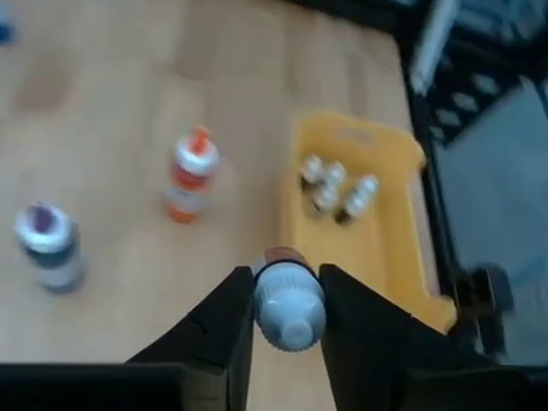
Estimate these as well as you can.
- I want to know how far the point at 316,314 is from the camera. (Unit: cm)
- 8.9 centimeters
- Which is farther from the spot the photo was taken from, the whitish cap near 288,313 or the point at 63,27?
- the point at 63,27
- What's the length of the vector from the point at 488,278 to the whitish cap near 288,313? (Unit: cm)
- 38.1 centimeters
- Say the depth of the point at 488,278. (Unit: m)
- 0.403 meters
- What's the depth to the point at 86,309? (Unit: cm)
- 31.4 centimeters
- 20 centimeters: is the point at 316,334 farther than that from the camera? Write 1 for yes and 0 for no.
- 0
